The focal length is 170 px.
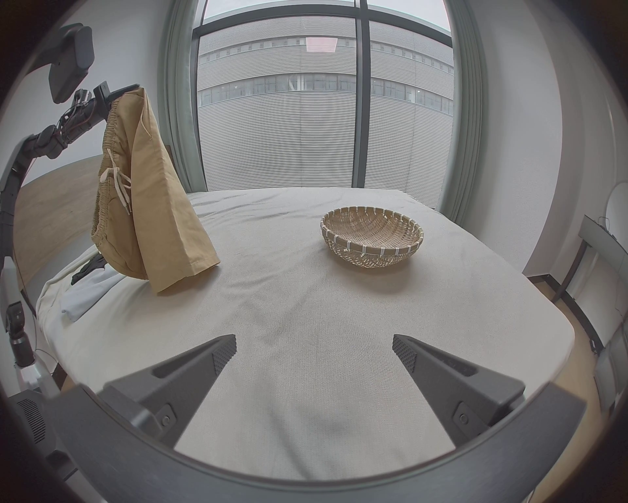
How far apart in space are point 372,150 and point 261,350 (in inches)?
59.11

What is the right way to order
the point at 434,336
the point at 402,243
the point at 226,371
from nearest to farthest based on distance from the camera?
the point at 226,371
the point at 434,336
the point at 402,243

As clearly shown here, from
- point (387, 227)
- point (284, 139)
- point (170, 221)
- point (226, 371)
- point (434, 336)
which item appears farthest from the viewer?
point (284, 139)

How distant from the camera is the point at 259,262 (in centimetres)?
42.2

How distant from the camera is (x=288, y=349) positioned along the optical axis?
0.227 meters

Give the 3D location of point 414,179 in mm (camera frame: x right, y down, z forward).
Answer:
(919, -650, 1321)

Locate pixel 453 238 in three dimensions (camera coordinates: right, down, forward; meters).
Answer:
(0.540, -0.051, 0.536)

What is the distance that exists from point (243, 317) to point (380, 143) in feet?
4.943

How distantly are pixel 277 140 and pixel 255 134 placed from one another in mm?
197

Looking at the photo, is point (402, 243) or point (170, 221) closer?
point (170, 221)

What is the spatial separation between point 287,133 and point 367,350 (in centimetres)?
153.4

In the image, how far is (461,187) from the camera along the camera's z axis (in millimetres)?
1151

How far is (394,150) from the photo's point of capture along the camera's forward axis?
3.959 feet

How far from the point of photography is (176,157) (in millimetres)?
1096

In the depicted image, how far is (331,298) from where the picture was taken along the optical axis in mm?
313

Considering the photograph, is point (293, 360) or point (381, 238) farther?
point (381, 238)

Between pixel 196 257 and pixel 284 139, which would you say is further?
pixel 284 139

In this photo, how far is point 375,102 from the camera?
101.5 centimetres

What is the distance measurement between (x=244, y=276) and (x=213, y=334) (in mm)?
156

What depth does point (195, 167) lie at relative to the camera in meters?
1.189

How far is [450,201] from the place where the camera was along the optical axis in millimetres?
1237

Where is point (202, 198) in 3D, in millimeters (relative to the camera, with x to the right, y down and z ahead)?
(-797, -382, 1059)

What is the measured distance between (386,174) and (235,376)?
1593mm
